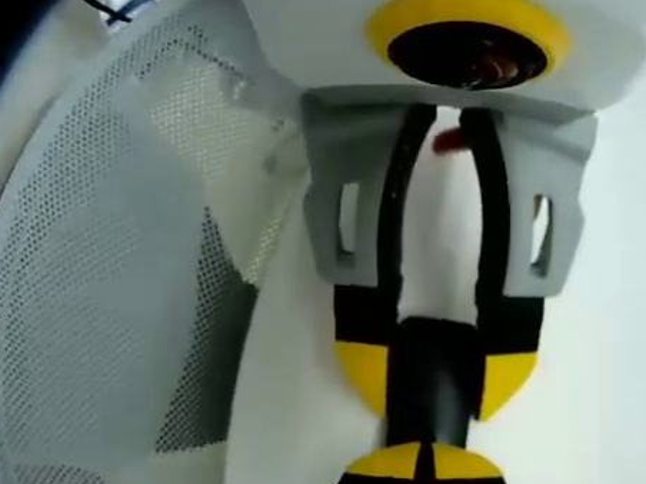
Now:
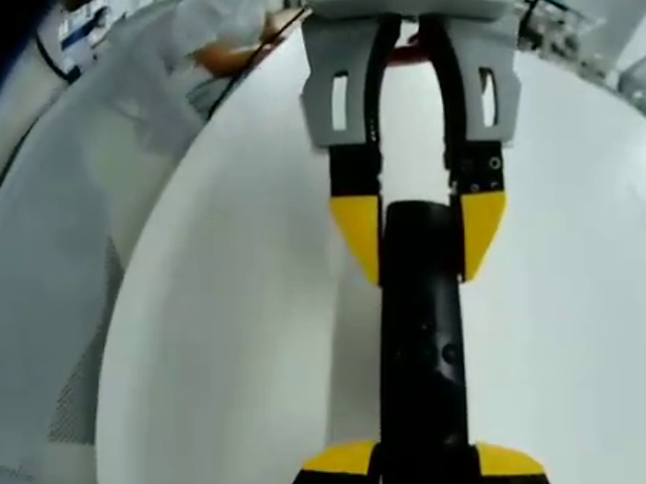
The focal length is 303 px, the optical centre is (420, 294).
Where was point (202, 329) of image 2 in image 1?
hidden
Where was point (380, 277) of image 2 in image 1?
moved
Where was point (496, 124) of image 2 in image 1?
moved
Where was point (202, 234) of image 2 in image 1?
hidden
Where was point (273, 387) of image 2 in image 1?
out of view
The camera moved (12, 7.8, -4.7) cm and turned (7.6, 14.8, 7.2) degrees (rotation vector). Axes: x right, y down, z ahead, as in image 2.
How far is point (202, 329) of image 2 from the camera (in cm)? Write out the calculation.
In image 1: hidden, so can't triangulate
Depth by eye ≈ 16.9 cm
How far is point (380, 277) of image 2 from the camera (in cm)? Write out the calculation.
In image 1: it moved, so can't triangulate
Depth by eye ≈ 14.7 cm
